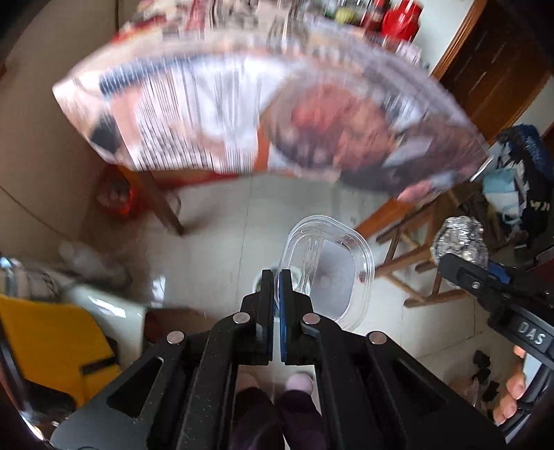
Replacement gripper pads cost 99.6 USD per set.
Prompt: quick check: the point at (286, 64) or the printed cover at (262, 114) closer to cam? Answer in a sentence.
Response: Looking at the point at (286, 64) and the printed cover at (262, 114), what sits nearer the lens is the point at (286, 64).

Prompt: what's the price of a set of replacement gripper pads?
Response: A set costs 99.6 USD.

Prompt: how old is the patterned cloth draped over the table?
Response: can't tell from the photo

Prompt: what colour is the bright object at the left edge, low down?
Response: yellow

Prompt: The point at (380, 210) and the printed cover at (262, 114): distance? Answer in a sentence.
Response: Between the point at (380, 210) and the printed cover at (262, 114), the distance is 46.6 cm.

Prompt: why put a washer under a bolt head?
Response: It spreads the clamping load and protects the surface underneath.

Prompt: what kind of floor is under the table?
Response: smooth, pale grey floor

